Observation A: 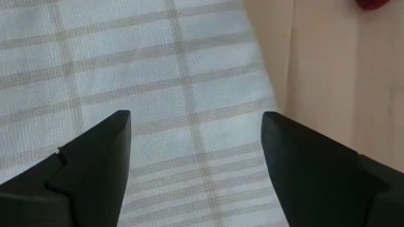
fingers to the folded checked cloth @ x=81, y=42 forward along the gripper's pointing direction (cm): 8
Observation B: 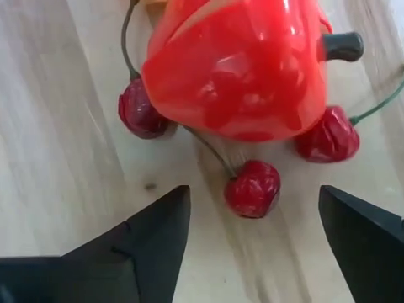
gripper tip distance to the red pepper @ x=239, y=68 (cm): 6
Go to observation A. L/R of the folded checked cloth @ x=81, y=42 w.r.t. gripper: left
